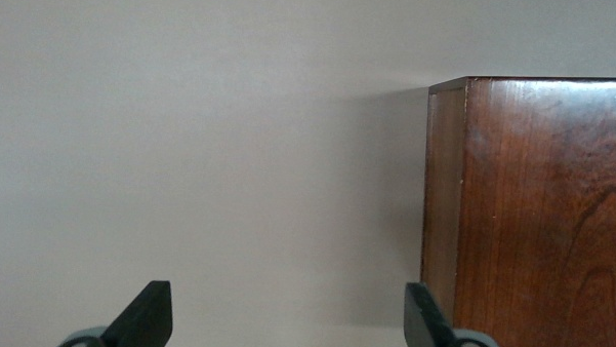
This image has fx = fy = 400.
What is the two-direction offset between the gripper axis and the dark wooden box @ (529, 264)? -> right 249 mm and down 84 mm
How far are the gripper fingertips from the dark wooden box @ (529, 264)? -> approximately 373 mm
